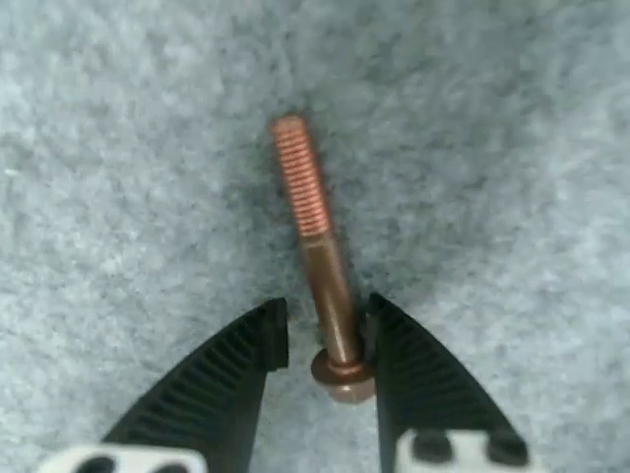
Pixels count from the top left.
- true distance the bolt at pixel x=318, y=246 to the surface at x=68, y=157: 2.5 inches.
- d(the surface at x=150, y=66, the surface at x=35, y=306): 2.9 inches.
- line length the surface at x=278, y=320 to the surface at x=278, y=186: 1.3 inches.
